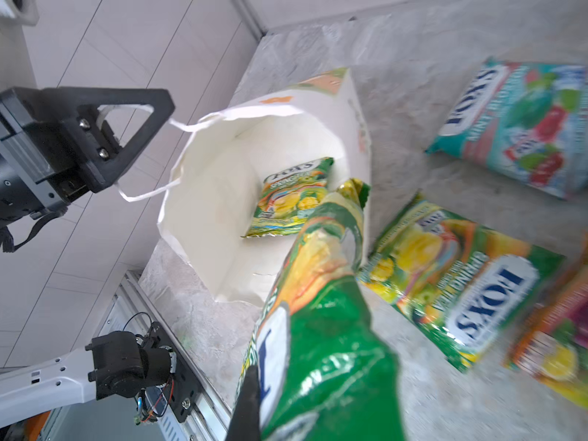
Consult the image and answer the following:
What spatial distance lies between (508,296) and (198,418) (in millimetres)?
471

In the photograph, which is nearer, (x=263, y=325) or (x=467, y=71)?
(x=263, y=325)

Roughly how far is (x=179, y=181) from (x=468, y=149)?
333 mm

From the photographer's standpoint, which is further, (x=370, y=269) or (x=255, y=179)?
(x=255, y=179)

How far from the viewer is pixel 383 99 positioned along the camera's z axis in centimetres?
44.6

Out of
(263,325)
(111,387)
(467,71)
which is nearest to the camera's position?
(263,325)

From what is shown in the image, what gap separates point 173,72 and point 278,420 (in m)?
0.736

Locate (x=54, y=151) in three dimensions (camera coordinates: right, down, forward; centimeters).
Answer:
(-17.2, -4.7, 15.9)

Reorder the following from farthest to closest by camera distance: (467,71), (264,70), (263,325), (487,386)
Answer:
(264,70) → (467,71) → (487,386) → (263,325)

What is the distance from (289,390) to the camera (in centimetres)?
6.4

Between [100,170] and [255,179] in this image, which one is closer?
[100,170]

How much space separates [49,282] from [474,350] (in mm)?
815

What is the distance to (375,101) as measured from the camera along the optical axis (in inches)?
17.79

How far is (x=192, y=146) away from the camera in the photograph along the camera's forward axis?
0.740 feet

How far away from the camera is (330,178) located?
40.8 cm

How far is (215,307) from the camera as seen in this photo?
0.463 metres

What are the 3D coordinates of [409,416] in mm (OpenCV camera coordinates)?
(128, 206, 284)

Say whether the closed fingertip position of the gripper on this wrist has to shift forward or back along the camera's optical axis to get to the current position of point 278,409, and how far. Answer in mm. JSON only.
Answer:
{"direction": "back", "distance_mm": 28}

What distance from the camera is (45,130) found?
0.156m

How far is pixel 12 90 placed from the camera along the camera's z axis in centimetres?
13.6

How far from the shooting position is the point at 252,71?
0.669m

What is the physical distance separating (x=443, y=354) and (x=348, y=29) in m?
0.563

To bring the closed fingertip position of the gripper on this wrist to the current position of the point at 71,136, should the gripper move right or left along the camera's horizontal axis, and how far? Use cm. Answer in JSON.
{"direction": "left", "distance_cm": 15.4}

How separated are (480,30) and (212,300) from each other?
1.932 feet

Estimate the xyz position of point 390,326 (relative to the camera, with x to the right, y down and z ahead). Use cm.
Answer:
(11.8, 12.6, 32.4)

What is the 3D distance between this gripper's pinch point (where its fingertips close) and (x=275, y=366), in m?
0.025

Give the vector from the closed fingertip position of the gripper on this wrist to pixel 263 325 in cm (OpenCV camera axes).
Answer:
(0.1, -1.8, 0.4)
